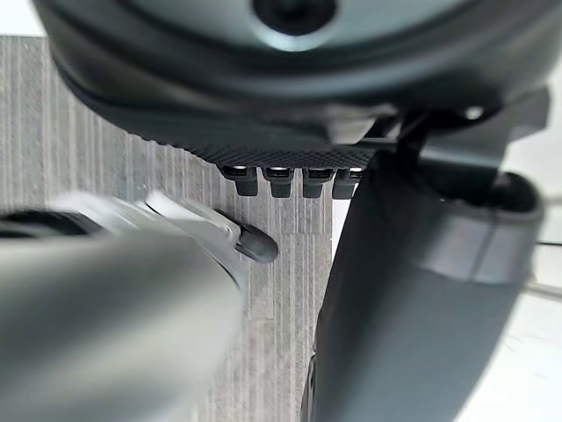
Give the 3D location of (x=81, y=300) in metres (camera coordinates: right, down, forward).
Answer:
(-0.104, 0.037, 0.128)

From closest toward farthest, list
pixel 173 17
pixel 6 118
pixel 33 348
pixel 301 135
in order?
pixel 173 17
pixel 301 135
pixel 33 348
pixel 6 118

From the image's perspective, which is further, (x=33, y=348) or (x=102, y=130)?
(x=102, y=130)

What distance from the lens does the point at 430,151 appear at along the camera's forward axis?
0.155 feet

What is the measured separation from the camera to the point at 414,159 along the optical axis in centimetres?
4.9

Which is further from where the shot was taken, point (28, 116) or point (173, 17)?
point (28, 116)

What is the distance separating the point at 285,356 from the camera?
2.266 ft

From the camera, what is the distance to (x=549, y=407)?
0.20 metres

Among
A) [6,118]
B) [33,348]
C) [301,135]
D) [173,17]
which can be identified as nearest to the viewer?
[173,17]

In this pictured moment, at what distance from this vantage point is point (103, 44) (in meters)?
0.04

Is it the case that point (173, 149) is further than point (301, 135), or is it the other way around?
point (173, 149)

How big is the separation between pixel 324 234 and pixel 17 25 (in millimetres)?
836

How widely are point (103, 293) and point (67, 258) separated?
0.03m

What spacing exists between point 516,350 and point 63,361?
12.38 inches

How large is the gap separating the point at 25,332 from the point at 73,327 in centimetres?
1.9

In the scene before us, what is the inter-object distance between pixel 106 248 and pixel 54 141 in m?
0.61

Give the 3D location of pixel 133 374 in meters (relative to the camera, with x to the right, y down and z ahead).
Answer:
(-0.083, 0.078, 0.136)

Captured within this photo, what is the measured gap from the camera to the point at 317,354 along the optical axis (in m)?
0.08

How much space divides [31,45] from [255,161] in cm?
82.7

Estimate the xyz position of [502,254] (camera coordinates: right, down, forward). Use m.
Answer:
(0.034, 0.005, 0.043)

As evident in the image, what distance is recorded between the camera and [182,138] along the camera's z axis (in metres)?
0.07

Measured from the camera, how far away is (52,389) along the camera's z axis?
0.10m

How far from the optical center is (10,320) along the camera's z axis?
9.9 centimetres
